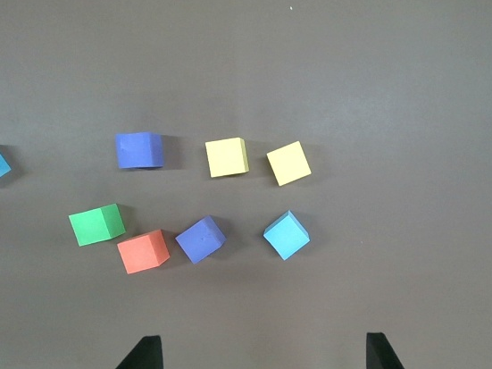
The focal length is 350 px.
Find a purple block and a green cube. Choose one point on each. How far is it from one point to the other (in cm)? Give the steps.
Purple block: pixel (203, 239), depth ≈ 62.4 cm
Green cube: pixel (98, 225), depth ≈ 61.6 cm
Difference across the image ≈ 18.8 cm
Depth difference = 62.4 - 61.6 = 0.8 cm
Straight-line distance = sqrt(difference across the image^2 + depth difference^2) = sqrt(18.8^2 + 0.8^2) = 18.8 cm
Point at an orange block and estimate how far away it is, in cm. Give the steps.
Location: (144, 252)
Edges: (123, 259), (165, 245)
Size in pixels = sqrt((165 - 123)^2 + (259 - 245)^2) = 44 px
Physical size ≈ 7.8 cm
Depth = focal length * physical size / size in pixels = 350 * 7.8 / 44 = 62.0 cm
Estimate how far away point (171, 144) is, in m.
0.655
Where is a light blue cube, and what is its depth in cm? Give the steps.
Location: (287, 234)
Edges: (275, 221), (298, 250)
Size in pixels = sqrt((298 - 275)^2 + (250 - 221)^2) = 37 px
Physical size ≈ 6.8 cm
Depth = focal length * physical size / size in pixels = 350 * 6.8 / 37 = 64.3 cm
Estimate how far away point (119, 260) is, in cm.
69.0
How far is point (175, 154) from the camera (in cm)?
65.8
